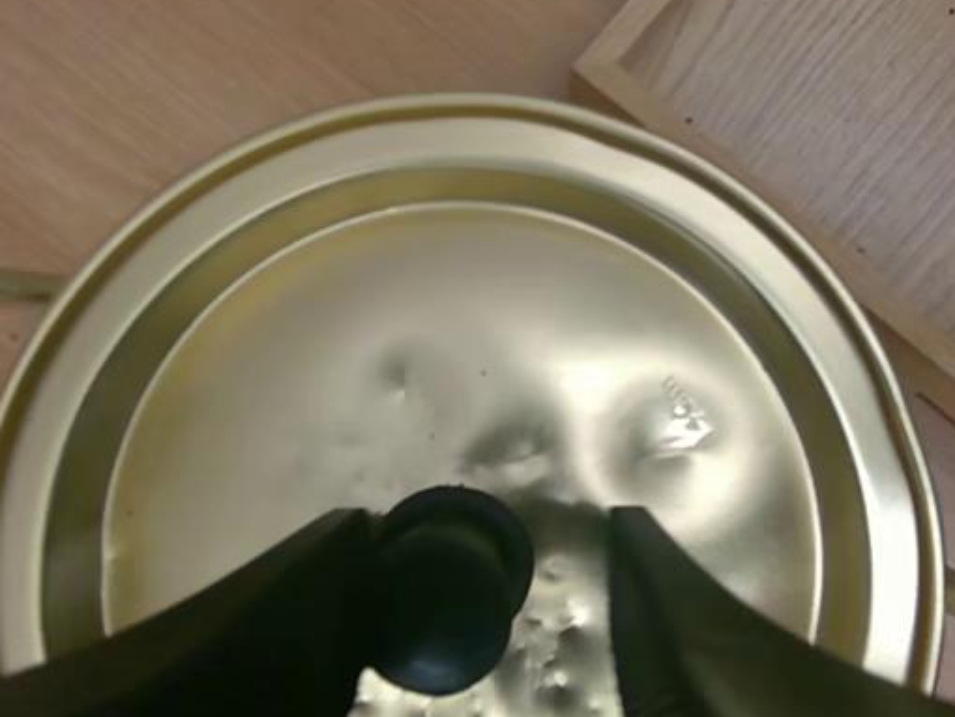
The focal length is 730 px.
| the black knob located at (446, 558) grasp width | 2.4 cm |
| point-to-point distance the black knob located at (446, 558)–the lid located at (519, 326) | 4.3 cm |
